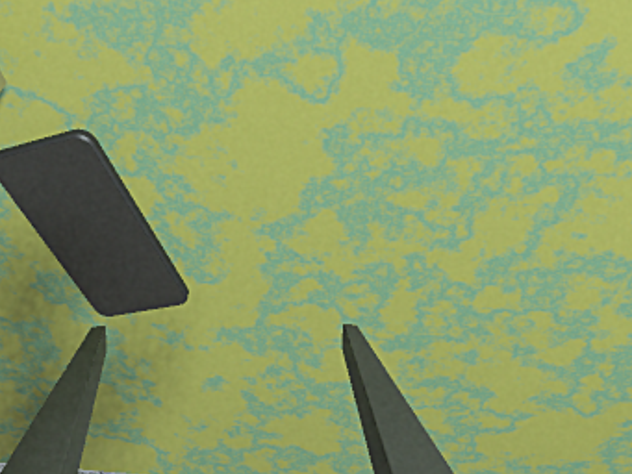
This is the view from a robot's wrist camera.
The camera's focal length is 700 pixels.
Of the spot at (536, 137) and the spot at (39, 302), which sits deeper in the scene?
the spot at (39, 302)

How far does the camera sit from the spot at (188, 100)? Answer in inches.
about 14.7 inches

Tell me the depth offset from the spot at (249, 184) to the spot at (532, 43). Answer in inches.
about -2.6 inches

